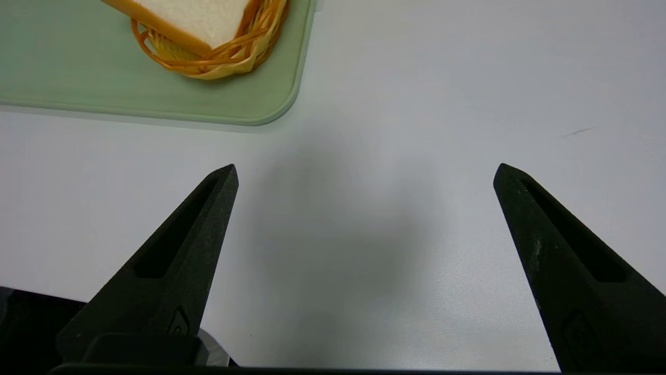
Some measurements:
The camera sees the spot at pixel (x=572, y=114) at a depth of 0.225 m.
In camera coordinates, the spot at pixel (x=533, y=214) has a depth of 0.091 m.
The distance between the camera and the spot at pixel (x=103, y=218) comes out to 0.253 m.
Relative to the camera, the spot at pixel (x=475, y=78) sits at a depth of 0.241 m.
The distance from the spot at pixel (x=103, y=218) to the spot at pixel (x=606, y=43) is 0.386 m.
The distance from the camera to the spot at pixel (x=606, y=43) is 0.234 m.
The range from the camera to the spot at pixel (x=560, y=133) is 0.223 m.
The distance between the camera and the spot at pixel (x=392, y=117) comes out to 0.242 m.
